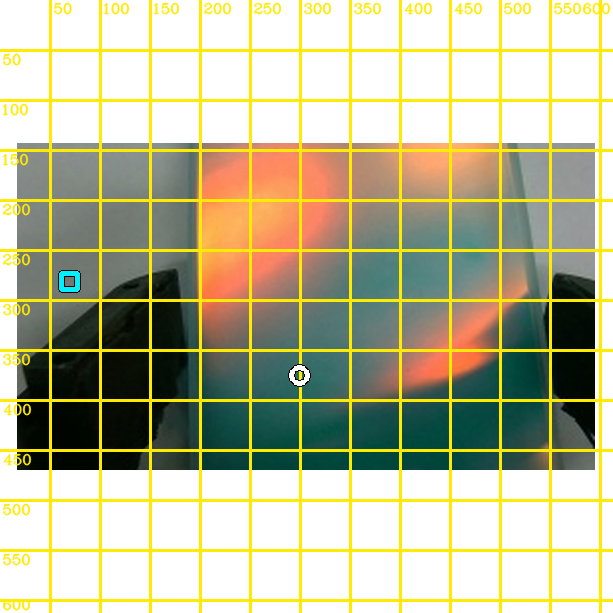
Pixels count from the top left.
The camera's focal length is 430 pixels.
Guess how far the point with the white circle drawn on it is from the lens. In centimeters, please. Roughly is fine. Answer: 8 cm.
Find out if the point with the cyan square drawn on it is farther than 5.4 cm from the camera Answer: Yes.
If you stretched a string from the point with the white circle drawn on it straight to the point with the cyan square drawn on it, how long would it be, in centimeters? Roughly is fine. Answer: 6 cm.
